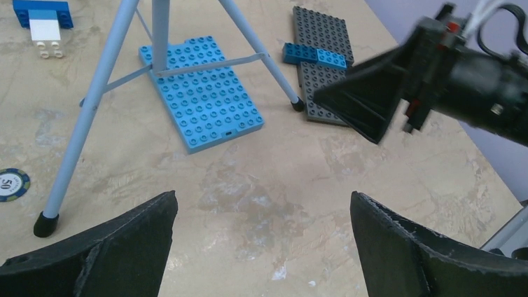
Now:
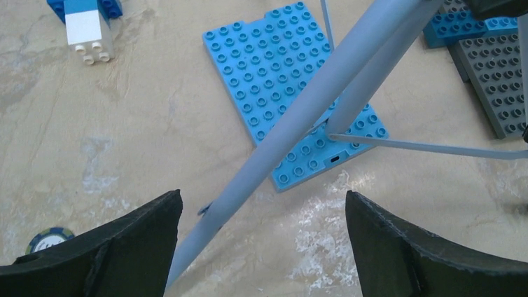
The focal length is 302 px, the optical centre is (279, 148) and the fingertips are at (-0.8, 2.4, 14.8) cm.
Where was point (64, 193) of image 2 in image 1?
[18, 146]
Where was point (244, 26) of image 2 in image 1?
[170, 46]
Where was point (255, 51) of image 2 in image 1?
[177, 62]
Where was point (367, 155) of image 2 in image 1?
[250, 134]
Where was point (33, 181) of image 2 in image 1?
out of view
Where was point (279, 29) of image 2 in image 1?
[194, 51]
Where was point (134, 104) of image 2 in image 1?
[81, 89]
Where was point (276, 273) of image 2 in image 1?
[185, 204]
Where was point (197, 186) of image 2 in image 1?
[130, 147]
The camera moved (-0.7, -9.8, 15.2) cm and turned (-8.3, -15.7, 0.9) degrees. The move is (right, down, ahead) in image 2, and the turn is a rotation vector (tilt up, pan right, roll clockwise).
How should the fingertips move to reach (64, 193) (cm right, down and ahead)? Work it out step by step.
In image 1: (18, 146)
Lens distortion: small
With the camera's turn undone = (18, 146) rotated by (8.3, 15.7, -0.9) degrees = (135, 109)
Shift in y = 109 − 193 = -84 px
Pixels from centre = 109 − 148 = -39 px
Depth = (focal length × move down − pixels from centre × move ahead) ÷ shift = (302 × (-9.8) − (-39) × 15.2) ÷ (-84) = (-2959.6 − (-592.8)) ÷ (-84) = -2366.8 ÷ (-84) = 28.2 cm
Right of the camera ≈ -20.4 cm
Down from the camera ≈ 4.3 cm
From the fingertips = (right, down, depth) − fingertips = (-20.4, 4.3, 28.2) − (-0.8, 2.4, 14.8) = (-19.6, 1.9, 13.4) cm
Between the fingers? no
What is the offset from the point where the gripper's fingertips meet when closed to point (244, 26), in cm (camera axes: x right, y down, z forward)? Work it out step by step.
In image 1: (170, 46)
Lens distortion: small
With the camera's turn undone = (170, 46) rotated by (8.3, 15.7, -0.9) degrees = (252, 3)
Shift in y = 3 − 26 = -23 px
Pixels from centre = 3 − 148 = -145 px
Depth = (focal length × move down − pixels from centre × move ahead) ÷ shift = (302 × (-9.8) − (-145) × 15.2) ÷ (-23) = (-2959.6 − (-2204)) ÷ (-23) = -755.6 ÷ (-23) = 32.9 cm
Right of the camera = (x − centre x) × depth ÷ focal length = (244 − 279) × 32.9 ÷ 302 = -3.8 cm
Down from the camera = (y − centre y) × depth ÷ focal length = (26 − 148) × 32.9 ÷ 302 = -13.3 cm
From the fingertips = (right, down, depth) − fingertips = (-3.8, -13.3, 32.9) − (-0.8, 2.4, 14.8) = (-3.0, -15.7, 18.1) cm
Between the fingers? no
